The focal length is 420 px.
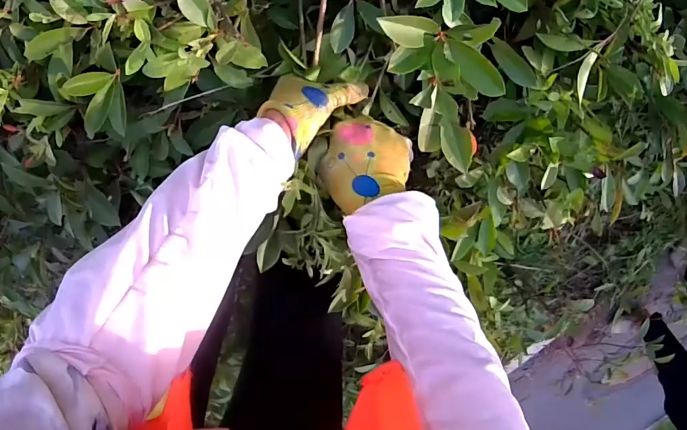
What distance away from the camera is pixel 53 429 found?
14.4 cm

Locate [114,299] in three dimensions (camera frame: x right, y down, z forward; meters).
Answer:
(-0.132, 0.053, 0.214)

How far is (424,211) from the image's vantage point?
367 millimetres

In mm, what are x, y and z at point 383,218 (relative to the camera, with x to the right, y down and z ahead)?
(34, 3, 356)

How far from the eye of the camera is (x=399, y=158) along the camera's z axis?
1.296 ft

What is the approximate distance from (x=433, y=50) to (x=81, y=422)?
1.083ft

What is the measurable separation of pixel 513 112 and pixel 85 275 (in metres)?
0.43

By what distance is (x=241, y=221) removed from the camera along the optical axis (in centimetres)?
31.7

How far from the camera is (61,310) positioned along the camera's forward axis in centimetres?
20.1

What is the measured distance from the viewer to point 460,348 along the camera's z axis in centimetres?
31.6

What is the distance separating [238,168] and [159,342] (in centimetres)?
14.6

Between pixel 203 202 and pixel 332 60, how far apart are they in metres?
0.23

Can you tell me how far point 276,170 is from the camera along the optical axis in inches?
13.53

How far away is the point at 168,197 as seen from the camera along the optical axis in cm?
27.8

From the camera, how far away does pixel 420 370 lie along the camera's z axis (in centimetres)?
32.1

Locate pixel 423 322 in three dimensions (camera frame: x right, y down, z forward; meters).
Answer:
(0.068, 0.088, 0.332)
